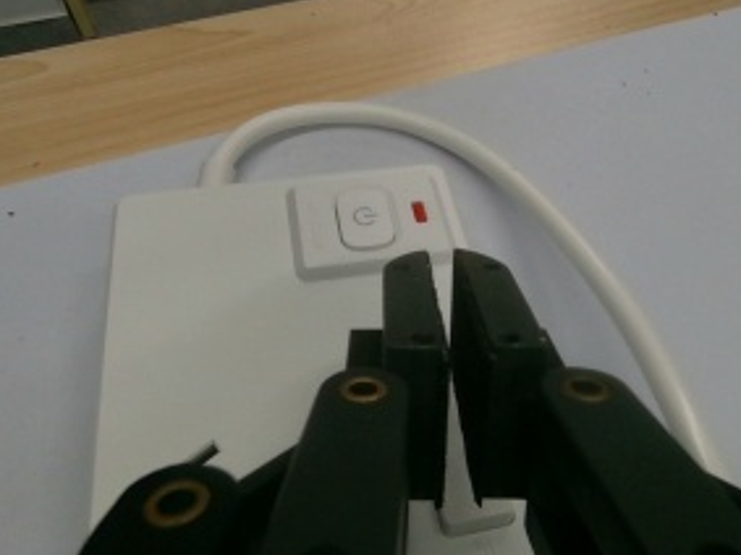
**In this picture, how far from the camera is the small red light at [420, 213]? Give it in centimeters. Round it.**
14 cm.

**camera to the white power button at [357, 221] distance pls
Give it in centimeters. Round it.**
14 cm.

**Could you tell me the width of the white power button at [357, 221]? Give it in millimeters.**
13 mm.

